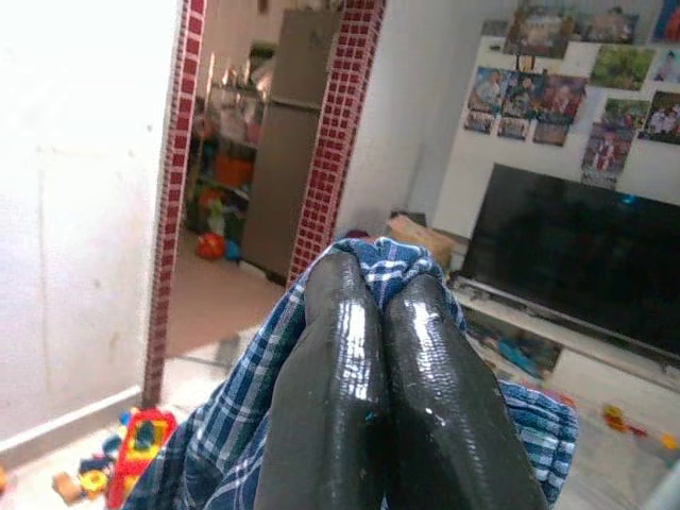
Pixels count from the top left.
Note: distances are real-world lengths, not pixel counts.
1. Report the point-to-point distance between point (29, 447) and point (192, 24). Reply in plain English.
Point (29, 447) and point (192, 24) are 118.5 cm apart.
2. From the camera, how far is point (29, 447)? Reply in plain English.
Looking through the camera, point (29, 447) is about 111.1 cm away.
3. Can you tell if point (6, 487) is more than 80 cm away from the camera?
Yes.
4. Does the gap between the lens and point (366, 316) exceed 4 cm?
Yes.
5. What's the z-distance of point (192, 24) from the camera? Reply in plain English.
Looking through the camera, point (192, 24) is about 111.7 cm away.
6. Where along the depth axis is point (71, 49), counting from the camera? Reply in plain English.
Point (71, 49) sits 94.5 cm from the camera.
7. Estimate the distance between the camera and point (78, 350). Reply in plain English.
Looking through the camera, point (78, 350) is about 115.2 cm away.
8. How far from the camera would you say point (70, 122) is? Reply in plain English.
The depth of point (70, 122) is 98.6 cm.
